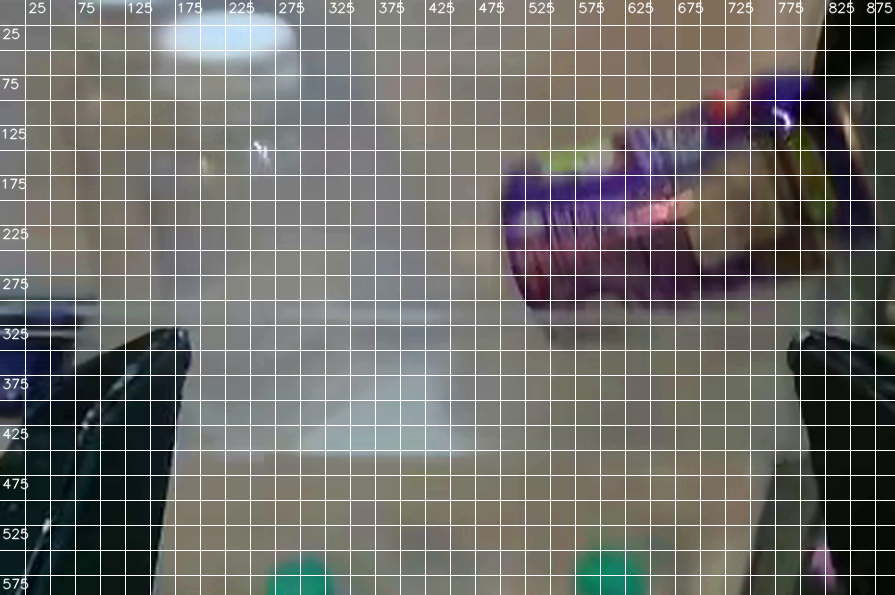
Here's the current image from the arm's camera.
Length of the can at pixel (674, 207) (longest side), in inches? 3.7 inches
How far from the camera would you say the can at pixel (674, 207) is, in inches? 10.5 inches
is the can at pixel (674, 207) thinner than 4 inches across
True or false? true
